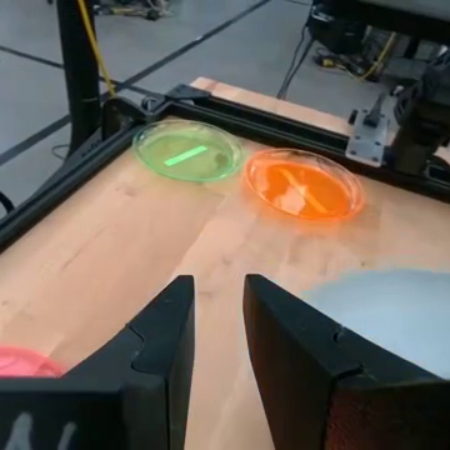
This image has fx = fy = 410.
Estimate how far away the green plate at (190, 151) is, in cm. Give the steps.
True size: about 15.1 cm
Edge pixels: (135, 150), (240, 150)
Apparent size = 240 - 135 = 105 px
Distance = focal length * true size / apparent size = 410 * 15.1 / 105 = 59.0 cm
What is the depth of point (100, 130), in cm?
69.6
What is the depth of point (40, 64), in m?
2.86
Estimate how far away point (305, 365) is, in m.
0.07
